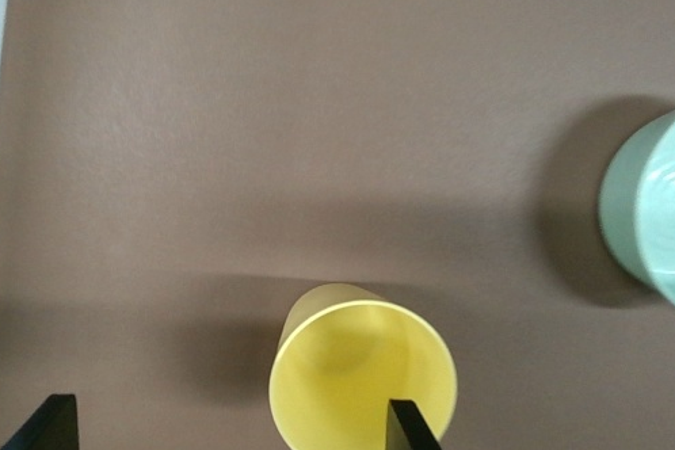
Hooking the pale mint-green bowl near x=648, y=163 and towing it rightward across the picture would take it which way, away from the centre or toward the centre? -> away from the centre
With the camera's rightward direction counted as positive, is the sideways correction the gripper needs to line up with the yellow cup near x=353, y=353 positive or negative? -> positive
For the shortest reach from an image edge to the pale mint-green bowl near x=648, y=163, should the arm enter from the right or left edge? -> right
